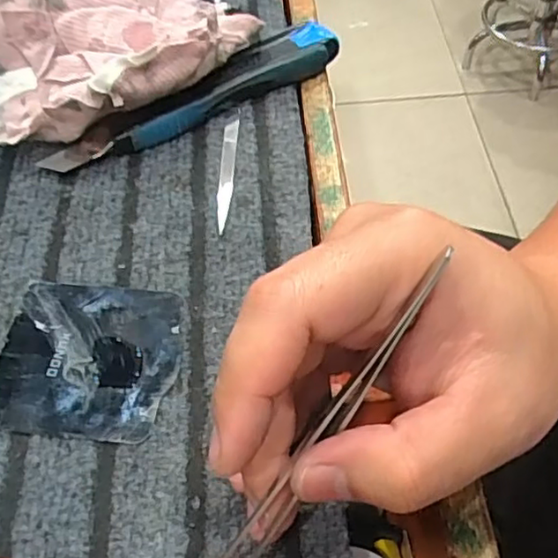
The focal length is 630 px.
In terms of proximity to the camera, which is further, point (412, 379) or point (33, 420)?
point (33, 420)

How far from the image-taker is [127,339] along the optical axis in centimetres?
27.8

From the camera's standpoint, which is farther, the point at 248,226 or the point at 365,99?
the point at 365,99

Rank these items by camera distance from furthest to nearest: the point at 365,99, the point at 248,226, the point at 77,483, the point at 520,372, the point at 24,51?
the point at 365,99
the point at 24,51
the point at 248,226
the point at 77,483
the point at 520,372

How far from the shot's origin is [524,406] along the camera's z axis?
0.178 m

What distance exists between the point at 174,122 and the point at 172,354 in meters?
0.150

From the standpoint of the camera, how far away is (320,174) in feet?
1.154

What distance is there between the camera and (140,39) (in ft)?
1.312

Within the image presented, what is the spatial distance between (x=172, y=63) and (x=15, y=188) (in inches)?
4.17

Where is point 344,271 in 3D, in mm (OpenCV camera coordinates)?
(17, -1, 166)

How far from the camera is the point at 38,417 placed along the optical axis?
253 mm

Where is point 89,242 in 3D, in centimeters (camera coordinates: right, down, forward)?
(-9.4, -1.6, 32.0)

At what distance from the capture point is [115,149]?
0.357 meters

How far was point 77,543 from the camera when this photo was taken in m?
0.219

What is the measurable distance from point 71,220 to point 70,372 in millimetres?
95

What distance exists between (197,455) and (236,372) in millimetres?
95

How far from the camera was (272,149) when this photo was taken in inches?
14.24

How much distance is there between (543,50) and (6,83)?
165.2cm

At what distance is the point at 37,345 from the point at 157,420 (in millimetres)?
68

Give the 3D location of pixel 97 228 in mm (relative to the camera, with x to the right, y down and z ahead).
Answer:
(-92, -23, 326)

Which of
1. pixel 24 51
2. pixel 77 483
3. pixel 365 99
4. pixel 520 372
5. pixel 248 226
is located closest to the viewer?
pixel 520 372

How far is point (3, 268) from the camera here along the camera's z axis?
0.310 metres

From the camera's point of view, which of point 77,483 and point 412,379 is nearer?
point 412,379
